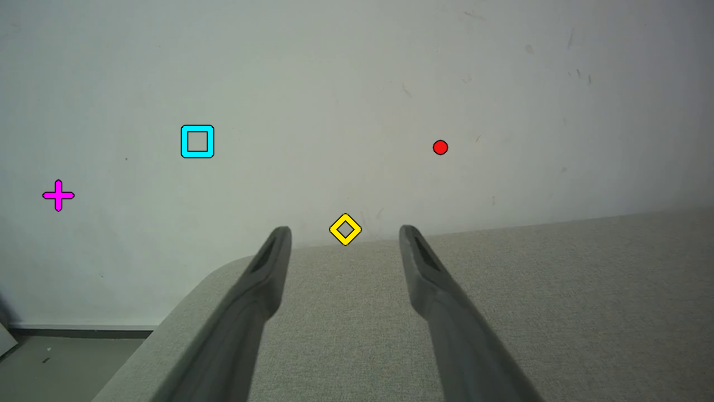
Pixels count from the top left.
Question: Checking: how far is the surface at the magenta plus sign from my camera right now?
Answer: 0.648 meters.

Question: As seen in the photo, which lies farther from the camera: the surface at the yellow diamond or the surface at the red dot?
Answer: The surface at the yellow diamond.

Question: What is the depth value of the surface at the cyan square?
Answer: 0.554 meters.

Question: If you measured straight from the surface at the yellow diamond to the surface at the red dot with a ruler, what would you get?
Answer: 0.259 meters.

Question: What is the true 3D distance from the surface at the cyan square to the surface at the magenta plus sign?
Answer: 0.442 meters.

